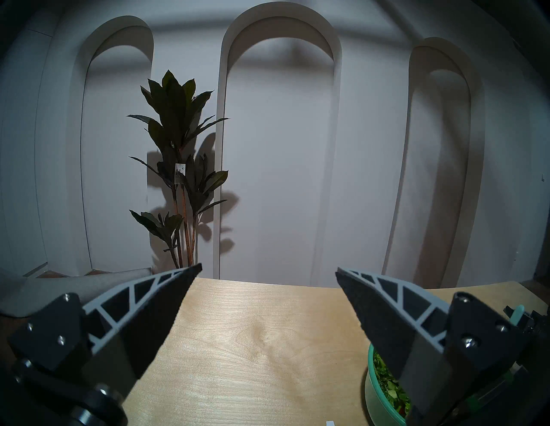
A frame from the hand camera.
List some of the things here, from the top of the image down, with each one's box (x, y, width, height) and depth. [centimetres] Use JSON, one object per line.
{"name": "green leafy plant", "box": [128, 70, 100, 197], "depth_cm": 106.1}
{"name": "green leafy plant", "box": [176, 154, 52, 103], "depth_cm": 135.8}
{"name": "green leafy plant", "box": [130, 210, 53, 58], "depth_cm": 119.2}
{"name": "green leafy plant", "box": [373, 350, 38, 68], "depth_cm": 21.0}

